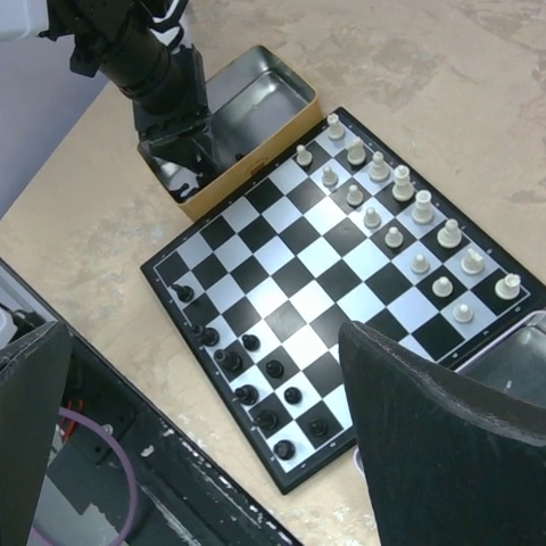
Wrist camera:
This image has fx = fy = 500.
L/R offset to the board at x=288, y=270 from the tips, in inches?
The side-to-side move that centers the gripper on the board at x=288, y=270 is 3 in to the right.
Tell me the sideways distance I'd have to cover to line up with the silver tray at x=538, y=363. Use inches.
The side offset from the fingertips to the silver tray at x=538, y=363 works out to 11 in to the right.
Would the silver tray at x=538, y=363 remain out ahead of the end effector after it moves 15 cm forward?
no
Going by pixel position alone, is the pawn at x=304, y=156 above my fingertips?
Yes.
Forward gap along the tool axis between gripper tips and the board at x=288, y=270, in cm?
The forward distance from the fingertips along the approach axis to the board at x=288, y=270 is 23 cm.
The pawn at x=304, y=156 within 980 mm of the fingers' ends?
yes
